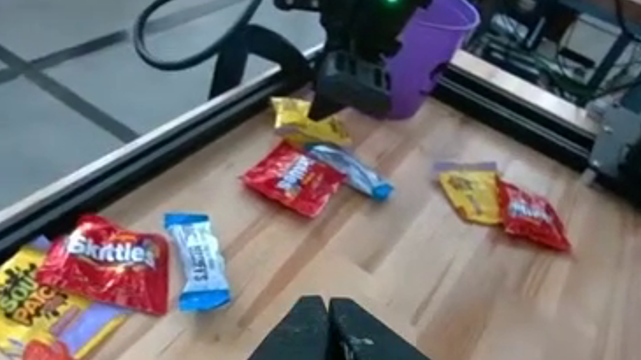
Input: If a line-scan sensor read this frame column by column starting from the left edge, which would it capture first, the red candy at (x=531, y=220) or the red wrapper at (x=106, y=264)?
Output: the red wrapper
Input: Compared with the red wrapper, does the yellow candy at (x=297, y=127) have more room between it and the photo's bottom edge?
Output: yes
Input: Rotating the picture 90 degrees counterclockwise, which would sit farther right, the red wrapper or the yellow candy at (x=297, y=127)?
Output: the red wrapper
Input: With fake shallow focus locked on the nearest part of the scene, which of the red wrapper or the yellow candy at (x=297, y=127) would look softer?
Output: the yellow candy
Input: If the red candy at (x=531, y=220) shifted slightly left in the frame, would the horizontal distance between the red candy at (x=531, y=220) and the yellow candy at (x=297, y=127) shrink?
Output: yes
Input: To keep the red wrapper in the shot while discarding one half, right or left, which half goes?
Output: right
